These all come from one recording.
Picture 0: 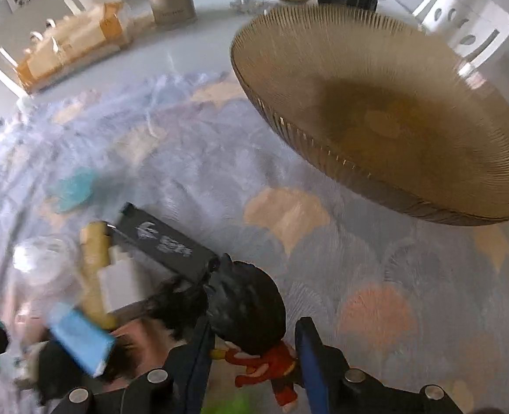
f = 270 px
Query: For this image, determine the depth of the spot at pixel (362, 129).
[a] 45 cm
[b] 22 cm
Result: [b] 22 cm
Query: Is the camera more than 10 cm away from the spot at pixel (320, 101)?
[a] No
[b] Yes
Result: [b] Yes
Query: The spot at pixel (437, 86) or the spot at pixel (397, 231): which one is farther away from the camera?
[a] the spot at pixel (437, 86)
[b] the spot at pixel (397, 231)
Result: [a] the spot at pixel (437, 86)
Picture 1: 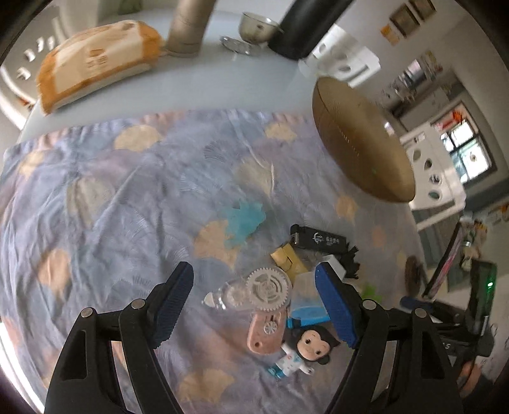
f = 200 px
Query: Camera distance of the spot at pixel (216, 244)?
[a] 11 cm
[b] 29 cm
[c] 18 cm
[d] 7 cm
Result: [c] 18 cm
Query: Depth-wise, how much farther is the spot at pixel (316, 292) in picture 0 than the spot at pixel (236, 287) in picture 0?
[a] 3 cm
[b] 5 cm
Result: [b] 5 cm
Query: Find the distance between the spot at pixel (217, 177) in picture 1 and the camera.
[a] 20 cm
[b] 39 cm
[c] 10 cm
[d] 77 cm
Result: [a] 20 cm
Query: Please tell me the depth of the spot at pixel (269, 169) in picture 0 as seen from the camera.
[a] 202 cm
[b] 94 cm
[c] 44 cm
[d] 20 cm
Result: [d] 20 cm
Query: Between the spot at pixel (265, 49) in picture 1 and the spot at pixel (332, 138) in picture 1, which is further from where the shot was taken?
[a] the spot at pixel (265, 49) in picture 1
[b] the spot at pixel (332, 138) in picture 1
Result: [a] the spot at pixel (265, 49) in picture 1
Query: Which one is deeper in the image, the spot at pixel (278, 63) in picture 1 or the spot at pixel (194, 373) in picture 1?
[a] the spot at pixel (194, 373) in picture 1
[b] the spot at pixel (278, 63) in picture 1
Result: [b] the spot at pixel (278, 63) in picture 1
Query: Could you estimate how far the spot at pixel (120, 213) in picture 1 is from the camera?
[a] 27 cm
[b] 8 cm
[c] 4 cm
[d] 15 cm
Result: [d] 15 cm
